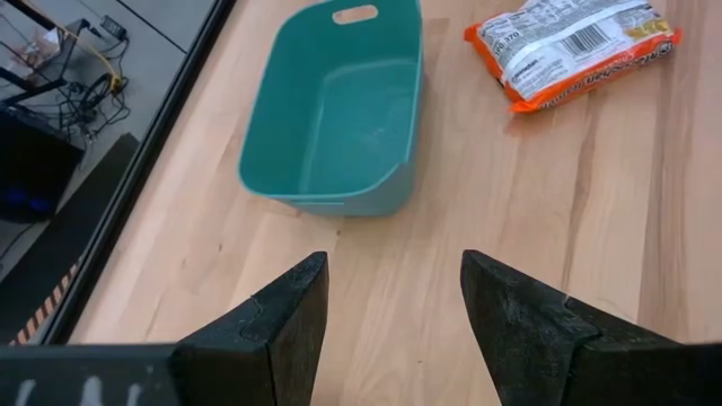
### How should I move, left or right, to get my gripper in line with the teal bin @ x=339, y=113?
Confirmed: left.

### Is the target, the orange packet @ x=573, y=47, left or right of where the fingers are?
Right, as far as I can tell.

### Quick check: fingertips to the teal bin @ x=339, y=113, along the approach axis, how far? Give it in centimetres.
31.1 cm along the approach axis.

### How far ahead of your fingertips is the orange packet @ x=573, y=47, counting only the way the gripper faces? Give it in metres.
About 0.221 m along the axis.

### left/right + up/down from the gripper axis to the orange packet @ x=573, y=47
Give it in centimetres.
Move the gripper 15.8 cm to the right and 7.6 cm up.

